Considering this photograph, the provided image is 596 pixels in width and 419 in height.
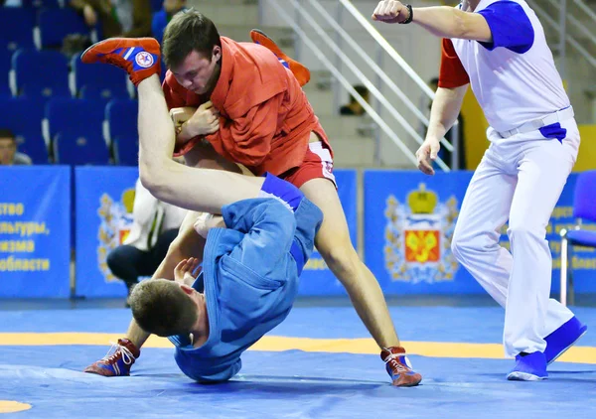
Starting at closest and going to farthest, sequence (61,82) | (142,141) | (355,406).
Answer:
(355,406), (142,141), (61,82)

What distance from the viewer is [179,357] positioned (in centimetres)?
562

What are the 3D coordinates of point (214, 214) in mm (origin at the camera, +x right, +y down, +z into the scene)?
(-297, 19, 5863)

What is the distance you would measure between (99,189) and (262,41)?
5.52m

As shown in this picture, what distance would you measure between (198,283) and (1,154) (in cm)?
723

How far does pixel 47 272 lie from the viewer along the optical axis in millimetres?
11901

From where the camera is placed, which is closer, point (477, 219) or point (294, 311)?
point (477, 219)

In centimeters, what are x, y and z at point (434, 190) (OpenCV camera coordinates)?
(103, -15, 1248)

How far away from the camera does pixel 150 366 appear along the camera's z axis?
266 inches

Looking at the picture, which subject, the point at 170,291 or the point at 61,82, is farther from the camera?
the point at 61,82

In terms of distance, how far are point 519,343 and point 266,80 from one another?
4.43 feet

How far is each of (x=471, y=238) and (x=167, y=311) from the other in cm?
189

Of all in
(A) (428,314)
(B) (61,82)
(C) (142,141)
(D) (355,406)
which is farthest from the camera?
(B) (61,82)

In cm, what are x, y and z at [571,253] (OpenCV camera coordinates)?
(205, 33, 1238)

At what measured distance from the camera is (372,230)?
40.8 feet

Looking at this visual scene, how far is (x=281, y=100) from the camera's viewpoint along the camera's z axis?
596 cm

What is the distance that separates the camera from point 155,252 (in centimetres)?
1103

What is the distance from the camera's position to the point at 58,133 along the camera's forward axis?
46.7ft

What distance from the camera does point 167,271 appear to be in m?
6.38

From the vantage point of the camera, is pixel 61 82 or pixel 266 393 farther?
pixel 61 82

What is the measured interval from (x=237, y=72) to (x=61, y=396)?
129 cm

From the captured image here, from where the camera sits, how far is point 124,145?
14206mm

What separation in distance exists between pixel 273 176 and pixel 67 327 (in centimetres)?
386
